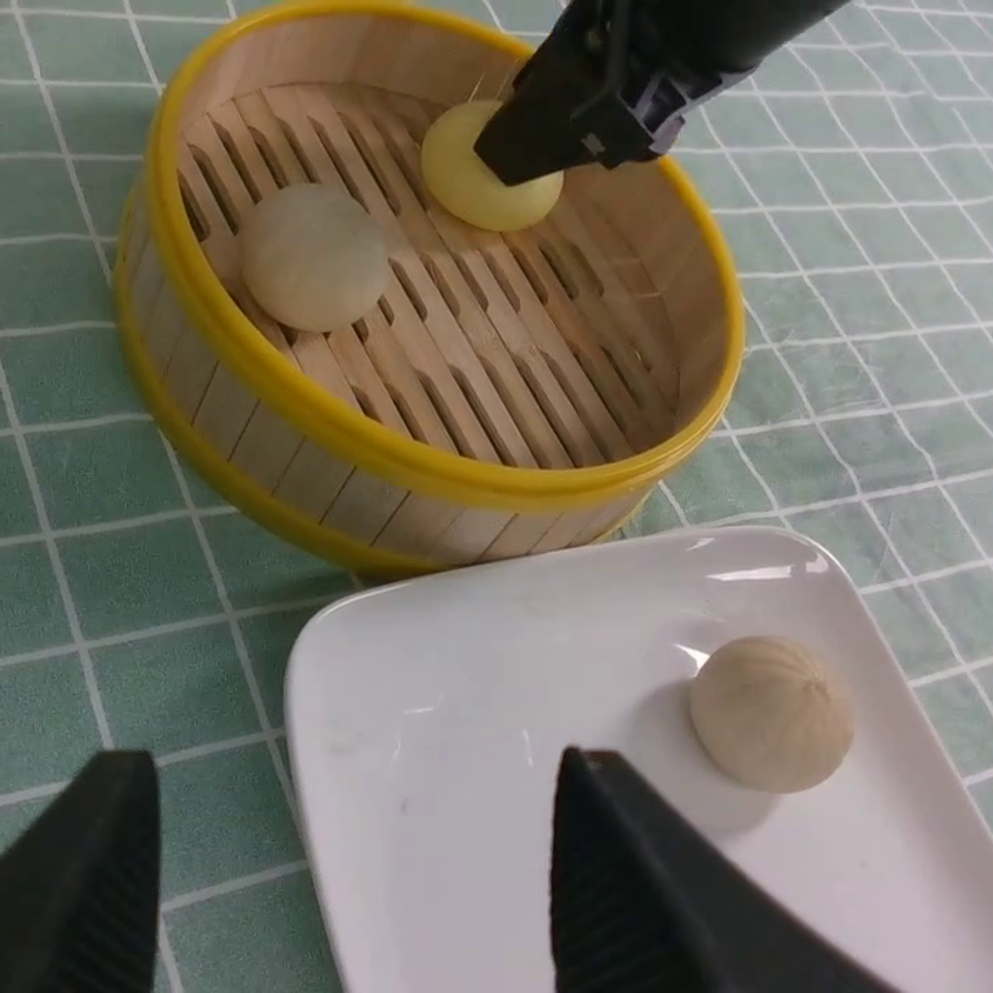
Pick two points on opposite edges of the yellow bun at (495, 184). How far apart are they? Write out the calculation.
Actual size ≈ 5.4 cm
Opposite edges: (439, 119), (530, 224)
Size in pixels = √((530 - 439)² + (224 - 119)²) = 139 px
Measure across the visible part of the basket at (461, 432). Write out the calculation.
Actual size ≈ 20.6 cm
Opposite edges: (161, 101), (648, 490)
Size in pixels = √((648 - 161)² + (490 - 101)²) = 623 px
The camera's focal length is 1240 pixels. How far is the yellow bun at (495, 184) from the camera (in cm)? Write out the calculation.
Distance from the camera = focal length × actual size / size in pixels = 1240 × 5.4 / 139 = 48.2 cm
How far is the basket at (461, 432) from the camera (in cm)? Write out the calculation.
Distance from the camera = focal length × actual size / size in pixels = 1240 × 20.6 / 623 = 41.0 cm
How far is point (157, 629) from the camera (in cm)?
38.7
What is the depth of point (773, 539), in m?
0.471
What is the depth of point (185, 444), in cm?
41.8
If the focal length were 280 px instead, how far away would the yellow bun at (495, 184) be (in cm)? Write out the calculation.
Distance from the camera = focal length × actual size / size in pixels = 280 × 5.4 / 139 = 10.9 cm
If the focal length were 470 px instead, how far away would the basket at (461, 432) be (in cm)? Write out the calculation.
Distance from the camera = focal length × actual size / size in pixels = 470 × 20.6 / 623 = 15.5 cm
